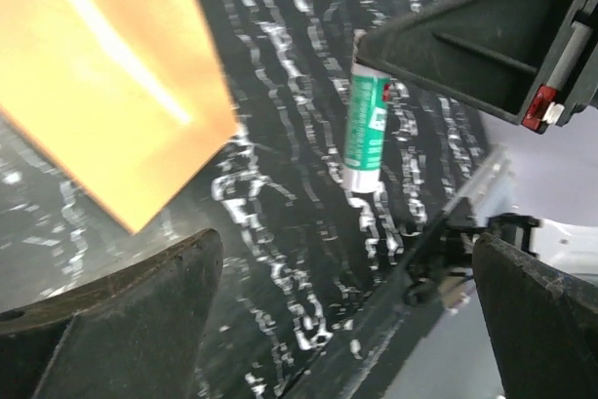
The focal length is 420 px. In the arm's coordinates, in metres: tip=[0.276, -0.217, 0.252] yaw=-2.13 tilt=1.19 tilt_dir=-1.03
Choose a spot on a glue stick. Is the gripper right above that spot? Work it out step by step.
Glue stick: at (370, 81)
Where the gripper would land: (107, 231)
Offset right in the picture ~ 0.043 m
Offset up in the picture ~ 0.073 m
Picture right, in the arm's axes = (cos(yaw), sin(yaw)) = (cos(-2.13), sin(-2.13)) = (-0.531, -0.848)
Picture up, in the arm's axes = (-sin(yaw), cos(yaw)) = (0.848, -0.531)
Move = offset right * picture right + offset up * picture up = 0.043 * (-0.531, -0.848) + 0.073 * (0.848, -0.531) = (0.039, -0.075) m
New position = tip + move = (0.276, -0.217) + (0.039, -0.075) = (0.315, -0.292) m
Length of the move = sqrt(0.039**2 + (-0.075)**2) = 0.085 m
Lined up (within 0.02 m)? 0.085 >= 0.02, so no
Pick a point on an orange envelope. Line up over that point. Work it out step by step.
Orange envelope: at (79, 45)
Where the gripper would land: (107, 231)
Offset right in the picture ~ -0.026 m
Offset up in the picture ~ 0.131 m
Picture right, in the arm's axes = (cos(yaw), sin(yaw)) = (cos(-2.13), sin(-2.13)) = (-0.531, -0.848)
Picture up, in the arm's axes = (-sin(yaw), cos(yaw)) = (0.848, -0.531)
Move = offset right * picture right + offset up * picture up = -0.026 * (-0.531, -0.848) + 0.131 * (0.848, -0.531) = (0.125, -0.048) m
New position = tip + move = (0.276, -0.217) + (0.125, -0.048) = (0.401, -0.265) m
Length of the move = sqrt(0.125**2 + (-0.048)**2) = 0.134 m
Lined up before the move (within 0.02 m)? 0.134 >= 0.02, so no
